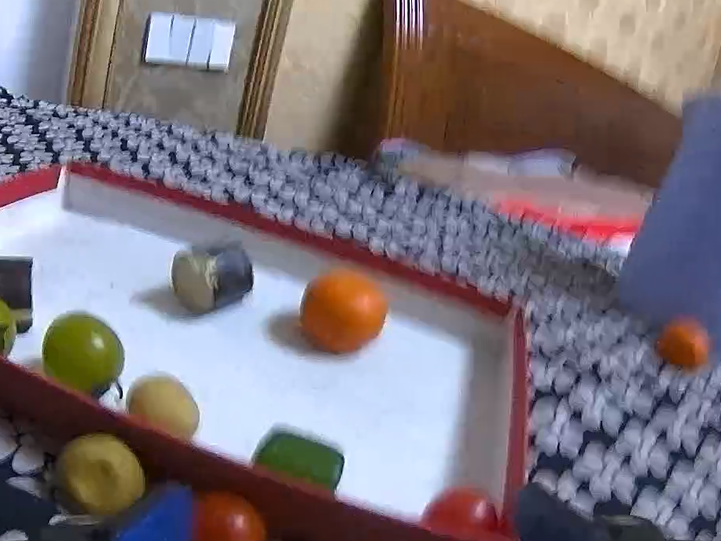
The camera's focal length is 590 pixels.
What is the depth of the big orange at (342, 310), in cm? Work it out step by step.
Real span ≈ 4.4 cm
Edge pixels: (329, 352), (356, 270)
Span in the image = sqrt((356 - 329)^2 + (352 - 270)^2) = 86 px
Depth = focal length * real span / span in the image = 590 * 4.4 / 86 = 30.2 cm
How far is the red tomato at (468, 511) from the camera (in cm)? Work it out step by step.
Real span ≈ 2.6 cm
Edge pixels: (424, 511), (497, 511)
Span in the image = 497 - 424 = 73 px
Depth = focal length * real span / span in the image = 590 * 2.6 / 73 = 21.0 cm
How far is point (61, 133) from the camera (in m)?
0.55
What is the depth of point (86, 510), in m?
0.17
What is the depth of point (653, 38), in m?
1.81
